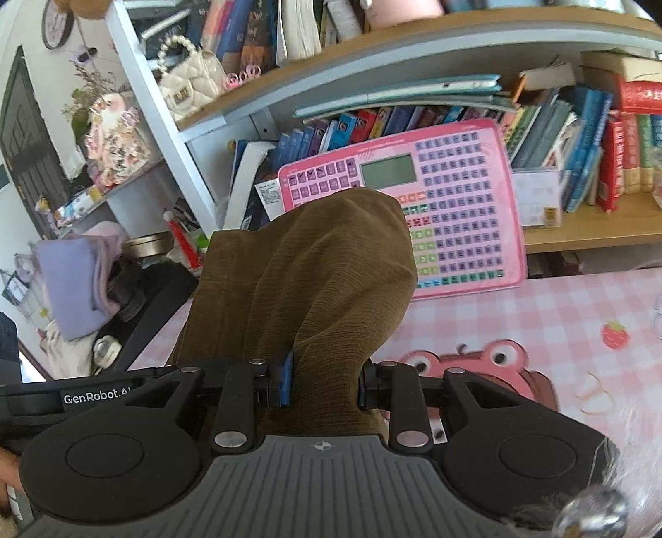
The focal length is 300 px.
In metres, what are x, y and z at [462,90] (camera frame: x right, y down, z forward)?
(0.157, -0.204, 0.270)

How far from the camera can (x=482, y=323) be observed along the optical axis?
315mm

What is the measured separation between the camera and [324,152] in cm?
39.9

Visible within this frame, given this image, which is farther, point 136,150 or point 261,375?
point 136,150

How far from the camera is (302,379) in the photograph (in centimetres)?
11.1

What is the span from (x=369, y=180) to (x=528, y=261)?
24.4cm

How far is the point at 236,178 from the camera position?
430 mm

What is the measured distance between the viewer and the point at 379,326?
120mm

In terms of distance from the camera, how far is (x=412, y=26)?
0.231m

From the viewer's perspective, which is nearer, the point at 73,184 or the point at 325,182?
the point at 325,182

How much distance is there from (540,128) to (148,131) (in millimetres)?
627

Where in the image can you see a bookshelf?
[600,232]

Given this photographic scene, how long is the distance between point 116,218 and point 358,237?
815mm

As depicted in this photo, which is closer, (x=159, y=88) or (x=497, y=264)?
(x=497, y=264)

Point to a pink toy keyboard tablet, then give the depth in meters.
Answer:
[455, 207], 0.346 meters

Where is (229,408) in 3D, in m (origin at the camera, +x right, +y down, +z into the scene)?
(-0.022, 0.032, 0.067)

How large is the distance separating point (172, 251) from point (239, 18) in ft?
1.845

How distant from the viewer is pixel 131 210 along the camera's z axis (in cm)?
74.1

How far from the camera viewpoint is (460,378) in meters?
0.082
